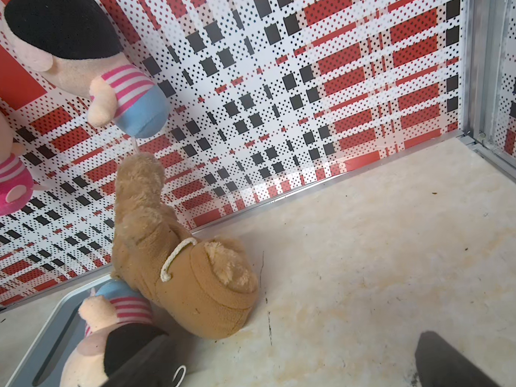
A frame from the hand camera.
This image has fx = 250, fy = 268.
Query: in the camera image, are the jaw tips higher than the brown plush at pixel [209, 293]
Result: No.
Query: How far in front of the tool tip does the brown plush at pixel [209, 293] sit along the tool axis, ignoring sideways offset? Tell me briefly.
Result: About 5.7 inches.
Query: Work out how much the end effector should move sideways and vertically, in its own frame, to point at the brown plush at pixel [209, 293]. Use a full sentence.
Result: It's 3.7 inches to the left and 4.3 inches down in the gripper's frame.
